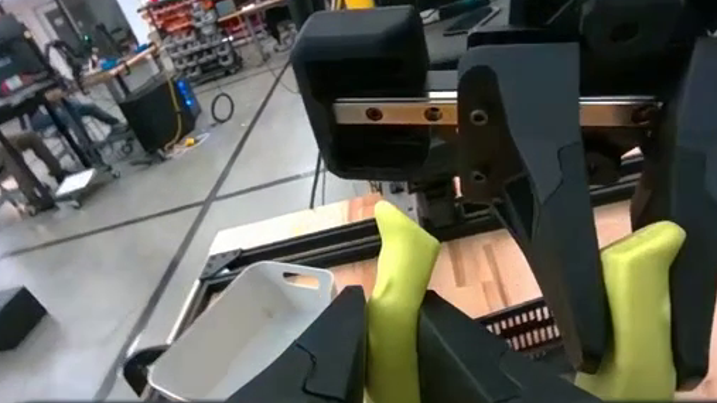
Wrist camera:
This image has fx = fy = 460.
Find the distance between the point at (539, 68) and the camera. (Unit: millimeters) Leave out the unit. 117
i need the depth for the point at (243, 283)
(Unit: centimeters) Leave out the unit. 56
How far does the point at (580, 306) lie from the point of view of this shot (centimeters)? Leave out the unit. 10
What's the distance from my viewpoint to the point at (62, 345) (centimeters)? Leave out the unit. 217
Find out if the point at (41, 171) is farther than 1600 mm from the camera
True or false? True
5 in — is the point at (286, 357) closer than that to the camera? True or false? True
